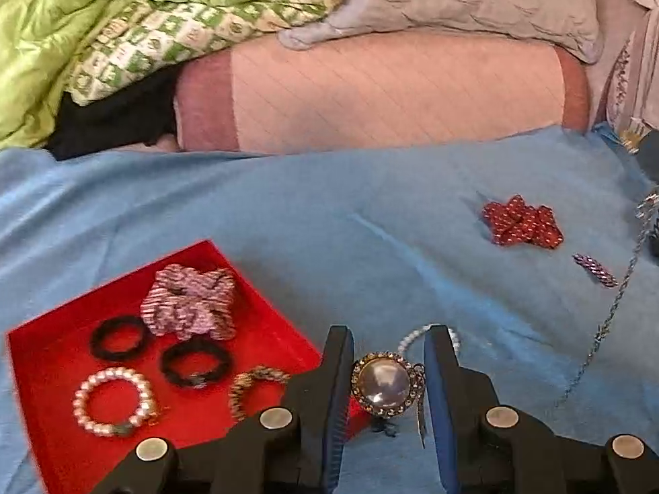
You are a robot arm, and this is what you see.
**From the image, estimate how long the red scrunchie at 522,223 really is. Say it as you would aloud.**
Nine centimetres.

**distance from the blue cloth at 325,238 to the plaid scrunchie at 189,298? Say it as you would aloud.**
Eighteen centimetres.

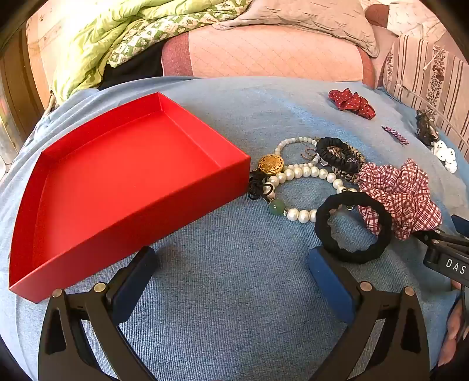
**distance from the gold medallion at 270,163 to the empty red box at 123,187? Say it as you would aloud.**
Fourteen centimetres.

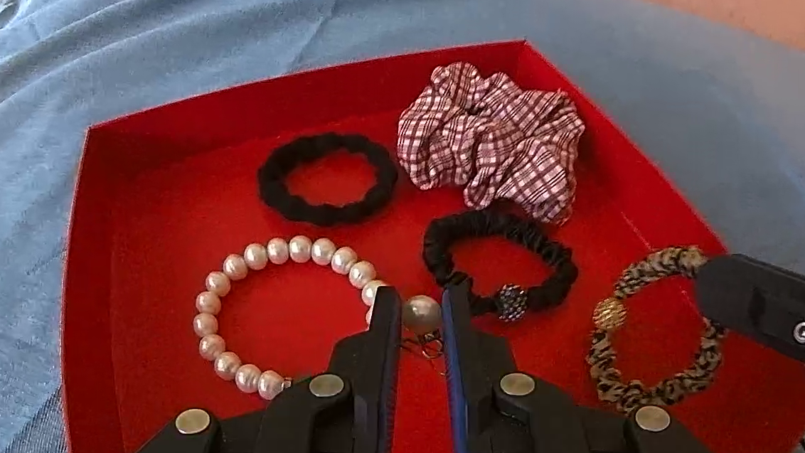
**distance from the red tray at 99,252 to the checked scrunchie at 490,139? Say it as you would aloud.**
Seventeen centimetres.

